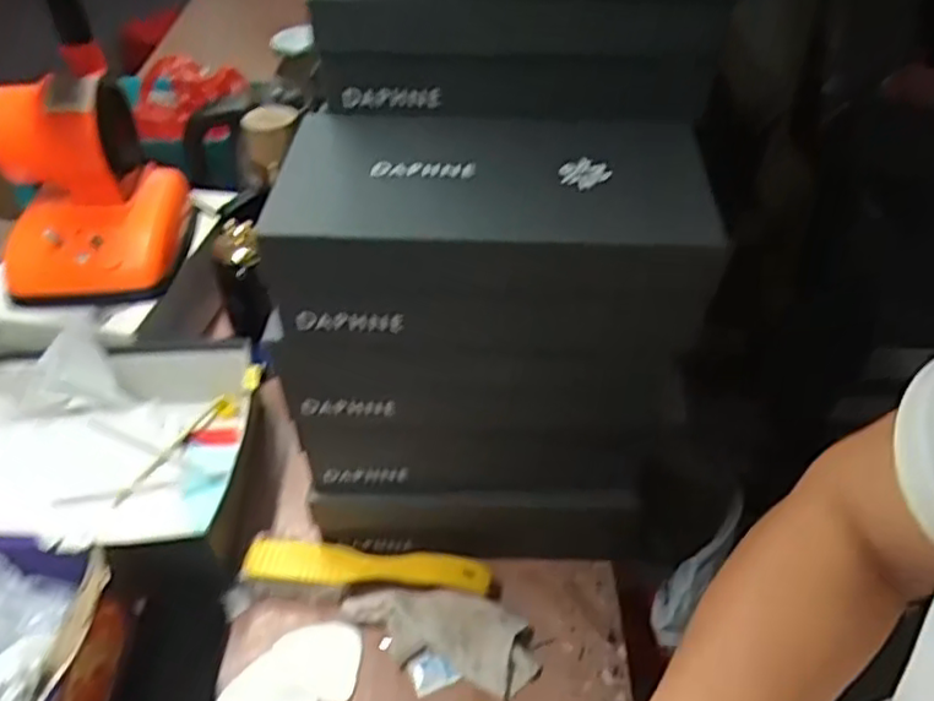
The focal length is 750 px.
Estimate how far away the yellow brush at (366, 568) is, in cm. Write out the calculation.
Opposite edges: (245, 557), (492, 574)
Actual size parallel to the image plane ≈ 23.2 cm
Size in pixels = √((492 − 245)² + (574 − 557)²) = 248 px
Depth = focal length × actual size ÷ size in pixels = 750 × 23.2 ÷ 248 = 70.2 cm
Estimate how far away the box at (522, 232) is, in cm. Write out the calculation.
Opposite edges: (258, 226), (727, 242)
Actual size parallel to the image plane ≈ 34.5 cm
Size in pixels = √((727 − 258)² + (242 − 226)²) = 469 px
Depth = focal length × actual size ÷ size in pixels = 750 × 34.5 ÷ 469 = 55.2 cm
